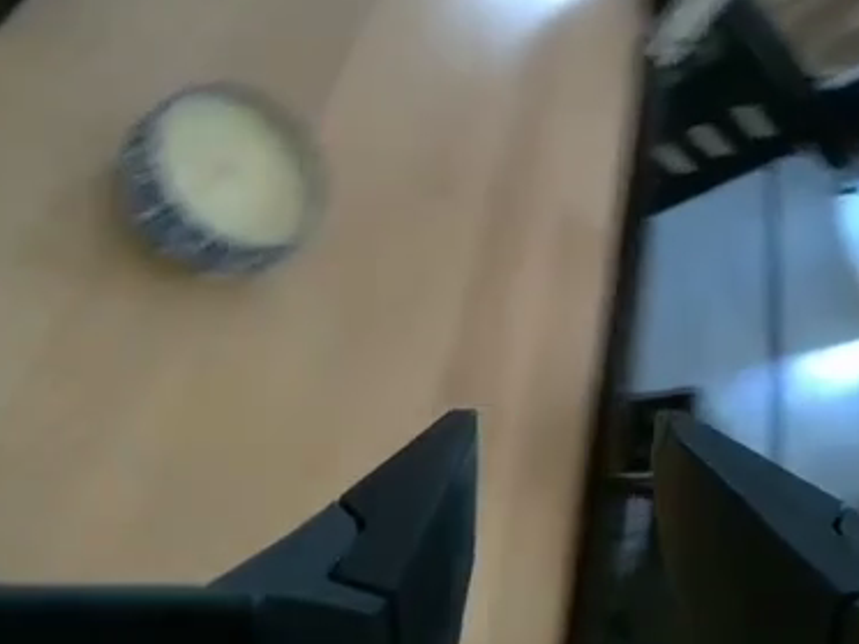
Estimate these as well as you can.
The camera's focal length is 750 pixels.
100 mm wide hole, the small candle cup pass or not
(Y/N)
Y
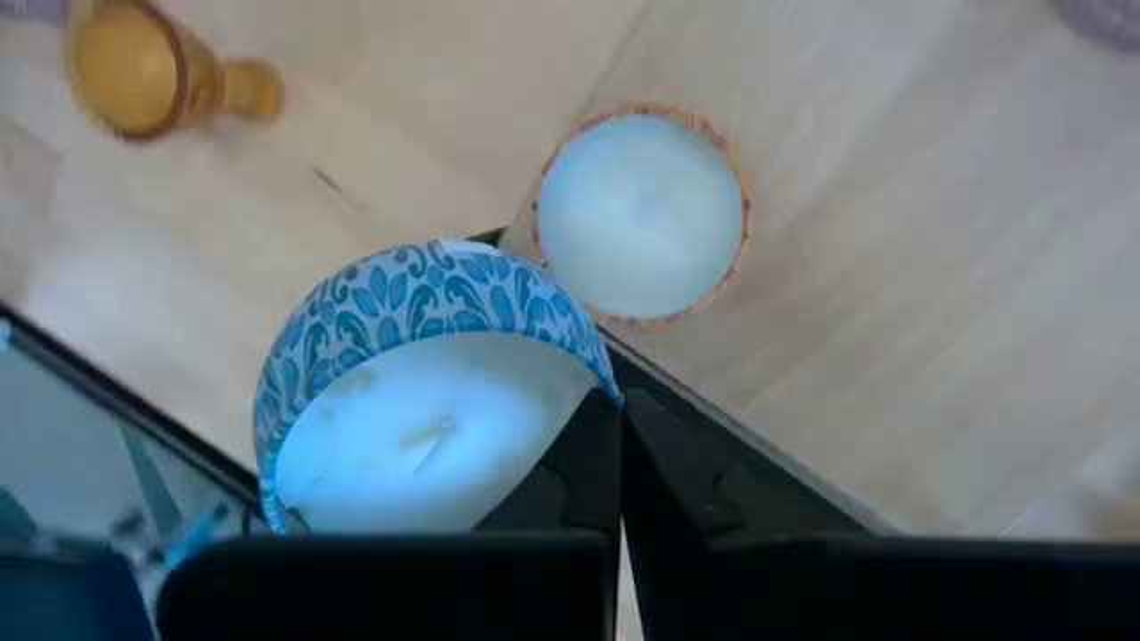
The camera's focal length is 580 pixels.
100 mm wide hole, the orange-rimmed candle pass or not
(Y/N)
Y
